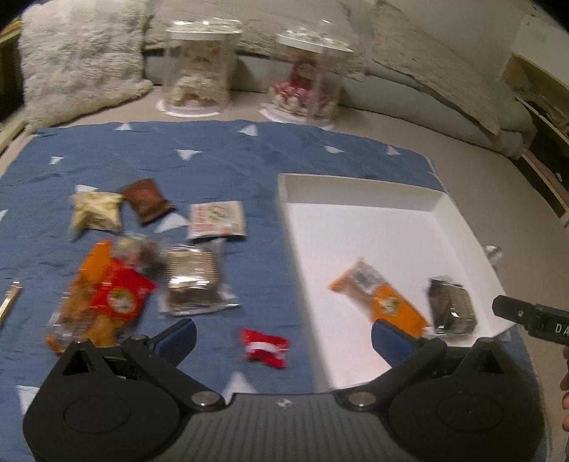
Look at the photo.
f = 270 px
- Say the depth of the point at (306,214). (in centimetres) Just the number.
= 38.1
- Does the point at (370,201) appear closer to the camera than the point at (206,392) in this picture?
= no
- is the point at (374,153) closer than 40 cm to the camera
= no
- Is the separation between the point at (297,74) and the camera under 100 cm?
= yes
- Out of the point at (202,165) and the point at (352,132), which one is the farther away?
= point at (352,132)
